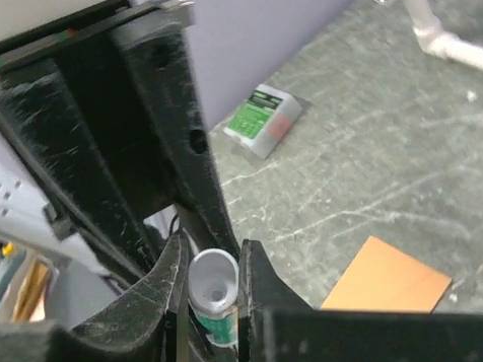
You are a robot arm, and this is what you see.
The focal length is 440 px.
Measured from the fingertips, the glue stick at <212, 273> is 12mm away.
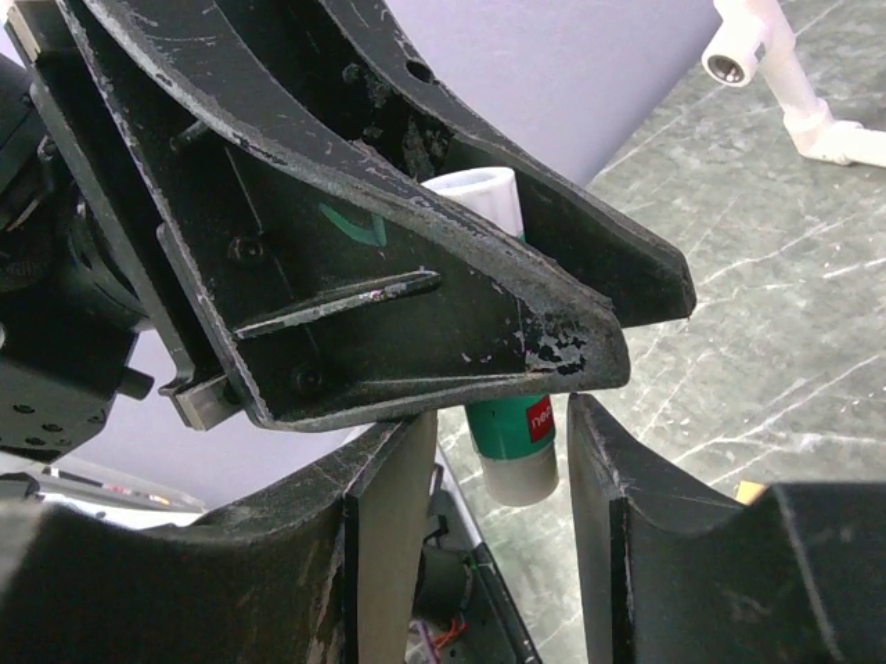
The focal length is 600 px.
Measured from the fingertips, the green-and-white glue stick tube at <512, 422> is 26mm away.
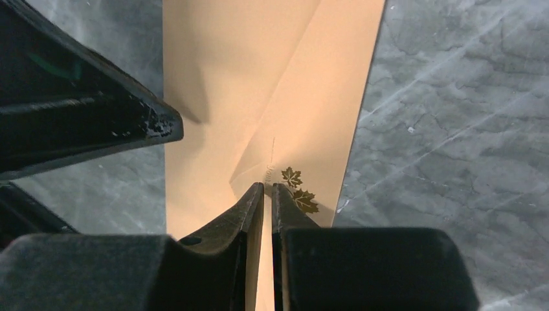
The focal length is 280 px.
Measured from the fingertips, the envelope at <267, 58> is 66mm away.
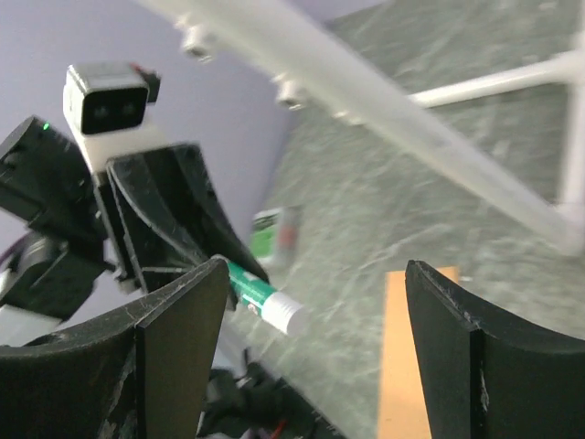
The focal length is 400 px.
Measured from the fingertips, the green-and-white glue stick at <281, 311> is 96mm away.
